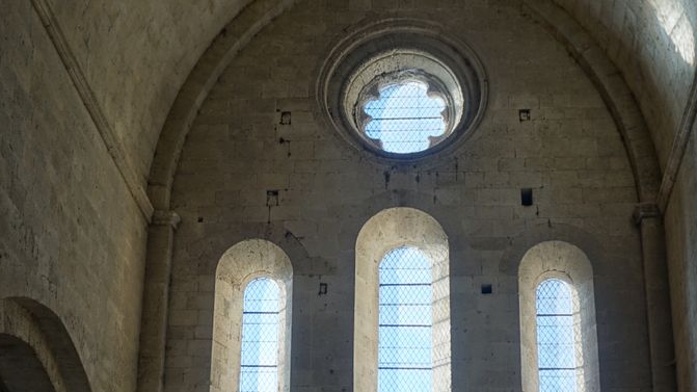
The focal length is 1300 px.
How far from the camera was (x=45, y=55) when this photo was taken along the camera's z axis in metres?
11.9

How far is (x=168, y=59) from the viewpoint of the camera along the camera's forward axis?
15609mm

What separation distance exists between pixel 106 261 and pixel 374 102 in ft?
15.6

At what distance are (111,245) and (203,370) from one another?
2.04m

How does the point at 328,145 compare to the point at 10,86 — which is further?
the point at 328,145

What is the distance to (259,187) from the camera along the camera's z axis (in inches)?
630

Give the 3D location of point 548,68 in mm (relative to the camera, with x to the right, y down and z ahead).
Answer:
(2543, -1621, 16421)

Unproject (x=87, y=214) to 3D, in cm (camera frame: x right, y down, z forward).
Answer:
(-266, 19, 1326)

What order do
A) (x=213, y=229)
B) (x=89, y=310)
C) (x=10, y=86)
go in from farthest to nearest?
(x=213, y=229)
(x=89, y=310)
(x=10, y=86)

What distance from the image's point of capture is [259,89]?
654 inches

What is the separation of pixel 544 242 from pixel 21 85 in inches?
271

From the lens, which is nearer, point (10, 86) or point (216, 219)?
point (10, 86)

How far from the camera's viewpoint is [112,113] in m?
14.2

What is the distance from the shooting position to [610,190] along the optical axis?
618 inches

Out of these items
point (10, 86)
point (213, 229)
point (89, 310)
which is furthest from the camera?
point (213, 229)

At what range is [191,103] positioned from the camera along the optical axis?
16284 millimetres

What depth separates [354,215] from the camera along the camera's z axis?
1578 centimetres

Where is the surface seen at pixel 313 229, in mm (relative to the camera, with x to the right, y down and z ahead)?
(-429, 403, 15758)

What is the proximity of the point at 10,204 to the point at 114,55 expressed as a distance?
3.37 meters

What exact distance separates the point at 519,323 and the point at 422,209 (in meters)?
1.82

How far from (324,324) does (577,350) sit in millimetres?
3046

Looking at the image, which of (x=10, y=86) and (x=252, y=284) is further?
(x=252, y=284)

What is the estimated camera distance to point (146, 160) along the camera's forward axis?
15.8 m
